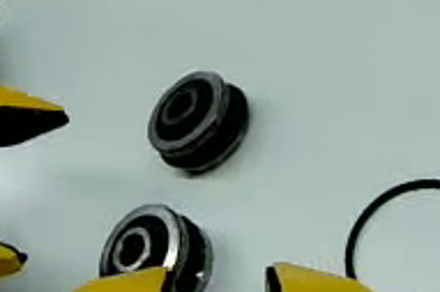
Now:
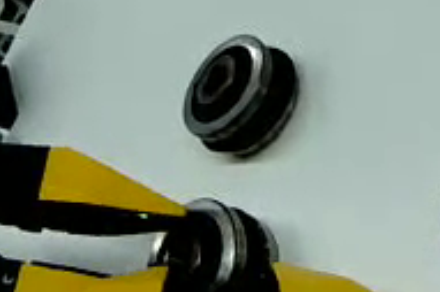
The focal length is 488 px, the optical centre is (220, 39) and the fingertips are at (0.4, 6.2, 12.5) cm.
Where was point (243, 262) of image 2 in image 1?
[183, 261]
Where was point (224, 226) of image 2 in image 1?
[172, 230]
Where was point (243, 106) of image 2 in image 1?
[200, 132]
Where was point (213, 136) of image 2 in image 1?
[170, 153]
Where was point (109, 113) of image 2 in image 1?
[74, 111]
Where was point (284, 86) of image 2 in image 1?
[237, 119]
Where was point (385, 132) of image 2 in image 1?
[314, 170]
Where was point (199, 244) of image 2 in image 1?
[148, 243]
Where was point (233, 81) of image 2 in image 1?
[195, 110]
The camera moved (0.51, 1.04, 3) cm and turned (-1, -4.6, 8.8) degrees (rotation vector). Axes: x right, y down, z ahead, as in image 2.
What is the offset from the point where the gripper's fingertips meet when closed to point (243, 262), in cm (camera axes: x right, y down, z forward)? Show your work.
In image 1: (183, 261)
Lens distortion: too large to triangulate
Depth by eye: about 12.5 cm
Right of the camera: about 0.6 cm
Down from the camera: about 6.2 cm
From the fingertips = (right, down, depth) - fingertips = (0.6, 6.2, 12.5) - (0.4, 6.2, 12.5) = (0.2, 0.0, 0.0) cm
If I closed now, would that point be between the fingertips? yes
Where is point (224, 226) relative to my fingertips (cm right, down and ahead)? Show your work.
In image 1: (172, 230)
Lens distortion: too large to triangulate
Depth by eye: about 13.2 cm
Right of the camera: about 0.1 cm
Down from the camera: about 5.3 cm
From the fingertips = (right, down, depth) - fingertips = (0.1, 5.3, 13.2) - (0.4, 6.2, 12.5) = (-0.3, -0.9, 0.7) cm
If I closed now, would that point be between the fingertips? maybe
